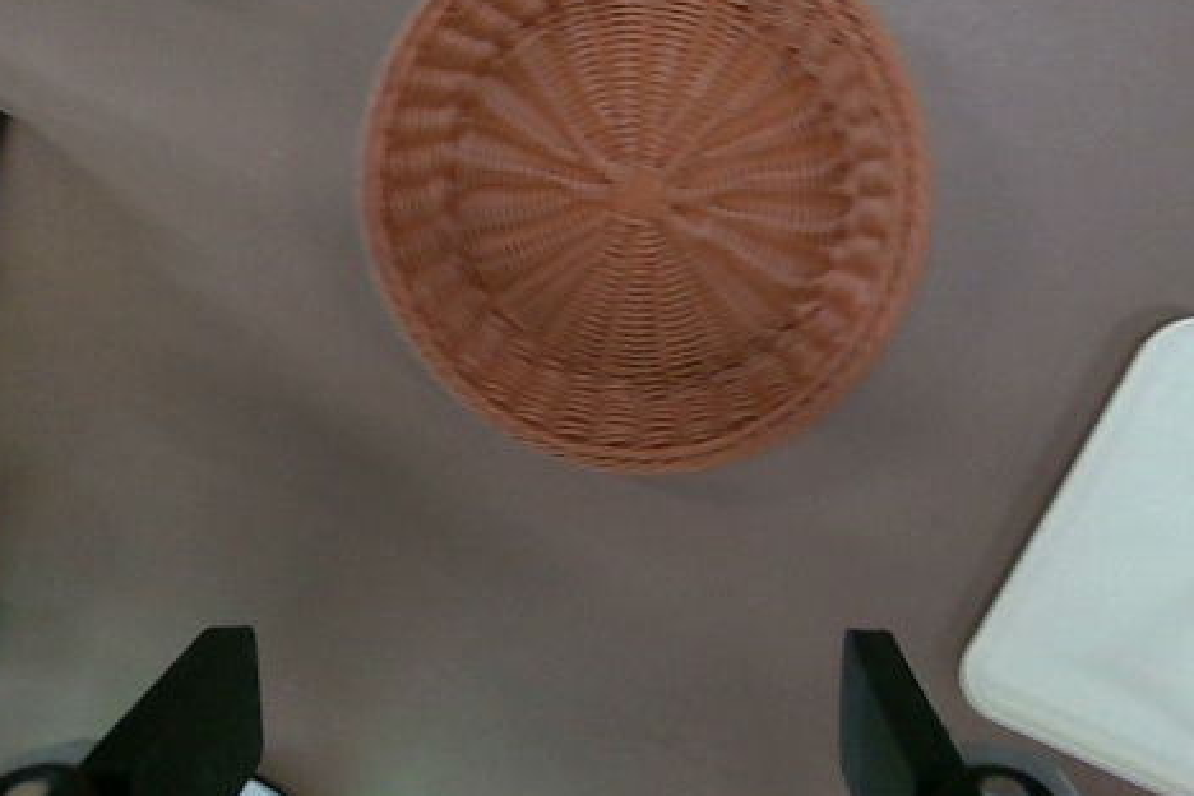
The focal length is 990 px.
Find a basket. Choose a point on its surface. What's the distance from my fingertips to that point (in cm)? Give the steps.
Where the fingertips would meet: at (558, 641), depth ≈ 16.3 cm
Basket: at (644, 146), depth ≈ 53.9 cm
Ahead = object depth - fingertip depth = 53.9 - 16.3 = 37.6 cm
Right of the fingertips ≈ 1.9 cm
Down from the fingertips ≈ -14.9 cm
Distance = sqrt(ahead^2 + right^2 + down^2) = sqrt(37.6^2 + 1.9^2 + (-14.9)^2) = 40.5 cm
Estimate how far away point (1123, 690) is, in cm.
57.5
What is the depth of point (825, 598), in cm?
59.3
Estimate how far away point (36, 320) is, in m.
0.634
